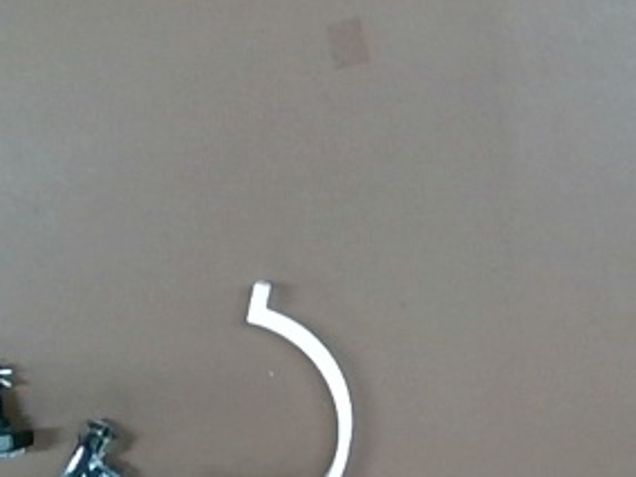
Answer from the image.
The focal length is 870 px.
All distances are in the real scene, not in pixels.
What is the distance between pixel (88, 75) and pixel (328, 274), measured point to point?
around 207 millimeters
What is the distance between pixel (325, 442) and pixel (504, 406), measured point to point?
around 124 millimeters
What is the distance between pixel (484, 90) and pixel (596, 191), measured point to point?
around 99 millimeters
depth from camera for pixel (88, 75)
around 589 millimeters
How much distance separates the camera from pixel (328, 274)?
around 582 millimeters
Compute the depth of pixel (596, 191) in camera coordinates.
around 564 millimeters
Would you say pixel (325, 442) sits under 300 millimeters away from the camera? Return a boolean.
false
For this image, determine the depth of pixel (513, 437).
around 577 millimeters
